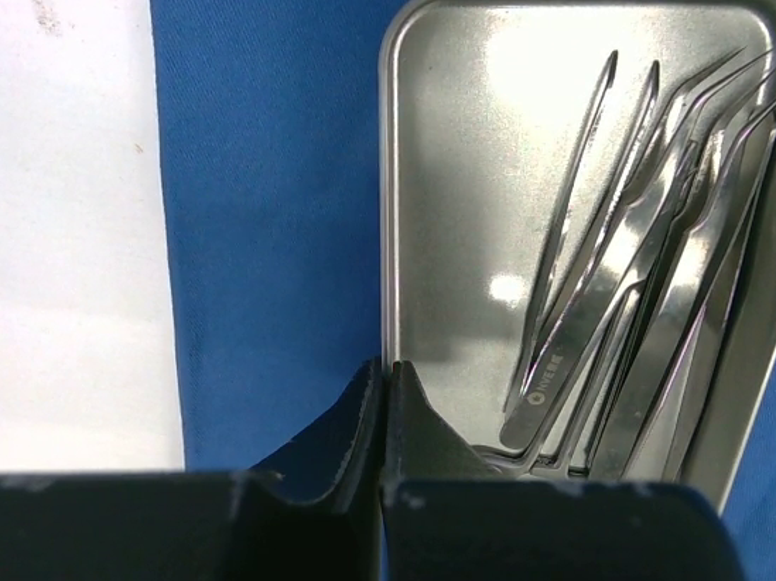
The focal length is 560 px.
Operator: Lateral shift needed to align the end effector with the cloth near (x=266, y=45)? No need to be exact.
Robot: Left: 0.03 m
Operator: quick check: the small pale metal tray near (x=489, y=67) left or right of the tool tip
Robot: Right
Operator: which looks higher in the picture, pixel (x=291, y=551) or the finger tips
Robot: The finger tips
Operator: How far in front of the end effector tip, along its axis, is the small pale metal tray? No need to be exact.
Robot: 0.04 m
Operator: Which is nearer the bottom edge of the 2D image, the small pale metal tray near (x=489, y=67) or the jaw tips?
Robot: The jaw tips
